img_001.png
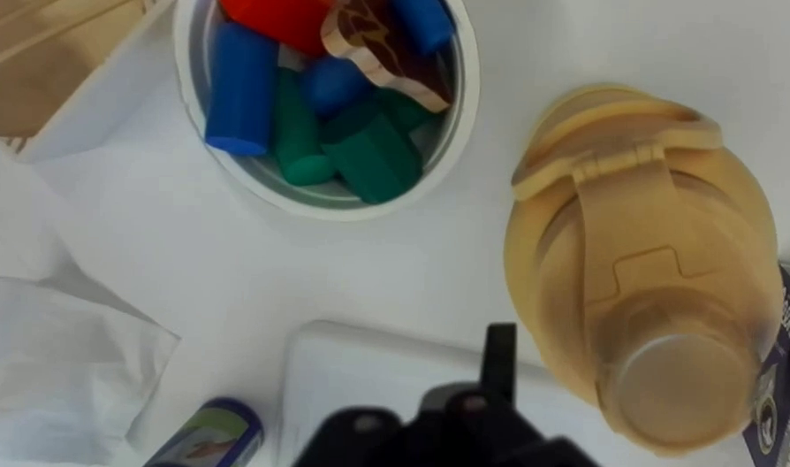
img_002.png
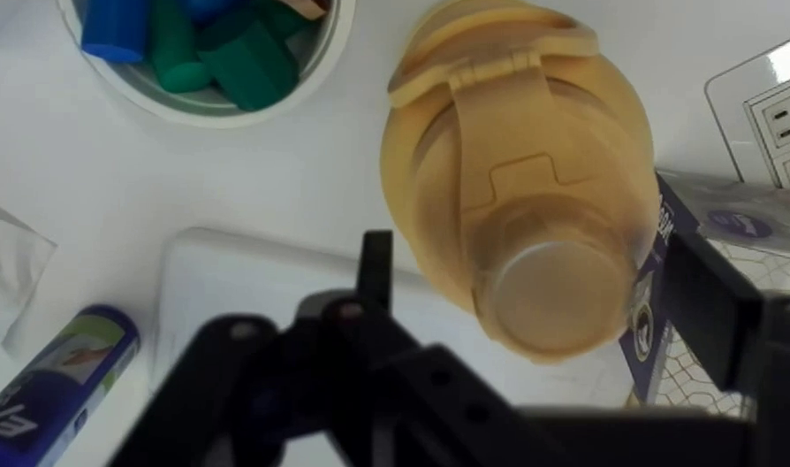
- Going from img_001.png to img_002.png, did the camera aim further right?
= yes
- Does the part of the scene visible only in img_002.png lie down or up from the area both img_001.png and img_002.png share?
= down
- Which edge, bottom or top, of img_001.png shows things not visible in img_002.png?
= top
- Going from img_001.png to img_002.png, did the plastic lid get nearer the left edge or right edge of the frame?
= left edge
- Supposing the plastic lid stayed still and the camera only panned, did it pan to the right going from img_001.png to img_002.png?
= yes
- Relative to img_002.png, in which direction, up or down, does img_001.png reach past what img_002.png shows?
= up
